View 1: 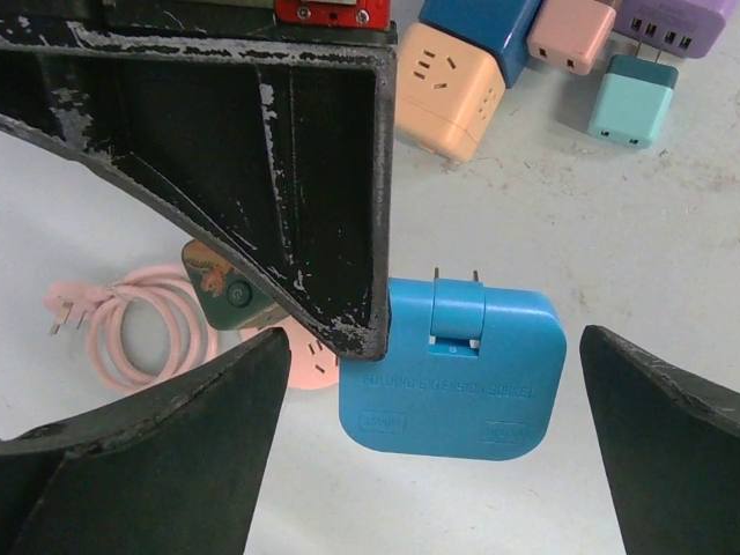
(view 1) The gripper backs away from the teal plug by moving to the left.
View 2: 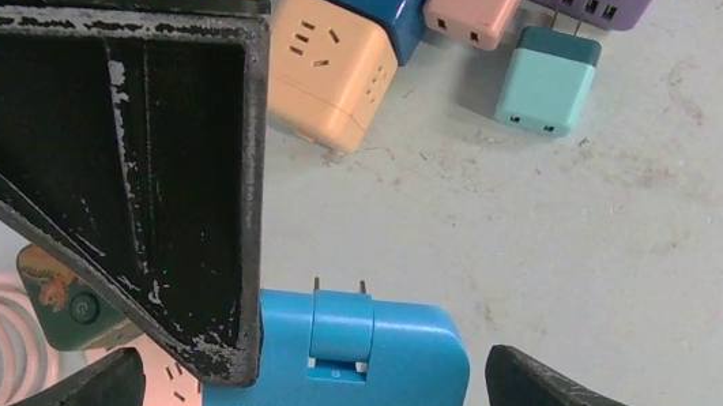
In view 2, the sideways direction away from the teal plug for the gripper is left.
